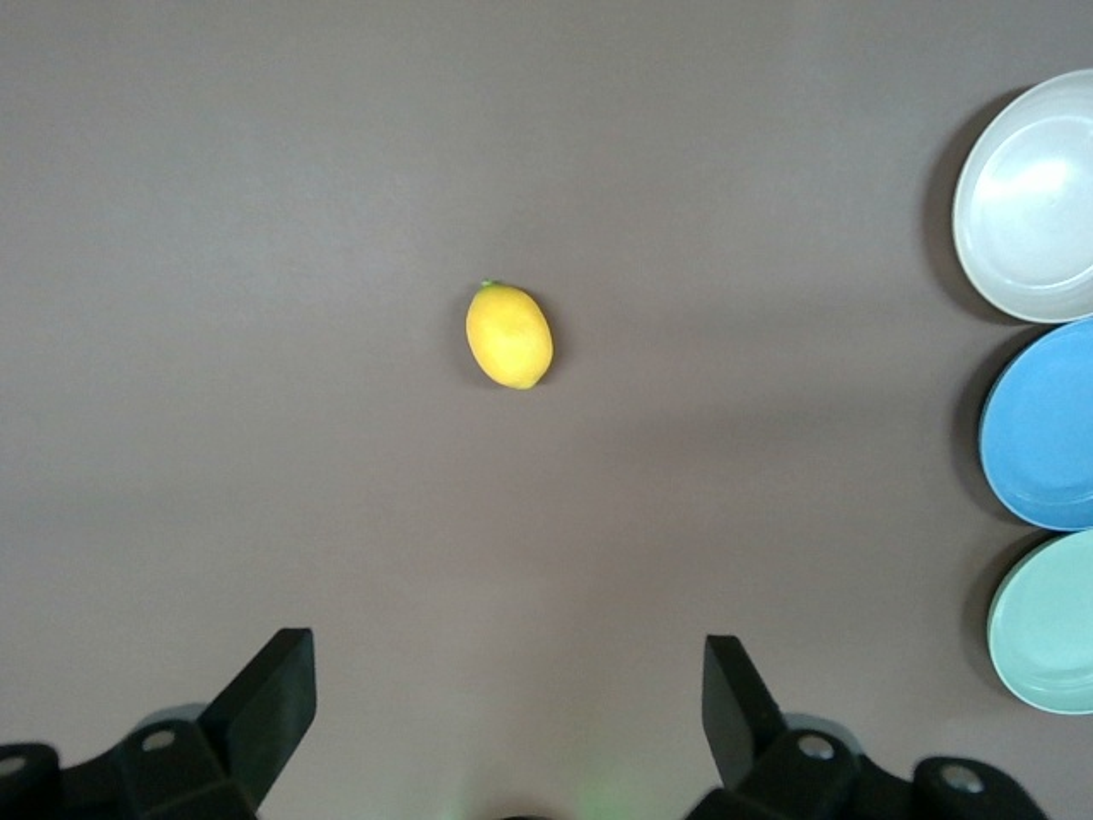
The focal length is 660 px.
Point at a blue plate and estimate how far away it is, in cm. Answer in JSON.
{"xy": [1037, 417], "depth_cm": 58.6}
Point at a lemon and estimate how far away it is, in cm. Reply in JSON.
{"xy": [509, 340], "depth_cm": 52.1}
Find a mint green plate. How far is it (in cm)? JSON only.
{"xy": [1042, 610], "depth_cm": 62.2}
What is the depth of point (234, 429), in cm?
58.8
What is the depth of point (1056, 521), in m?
0.599
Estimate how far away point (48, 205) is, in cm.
54.3
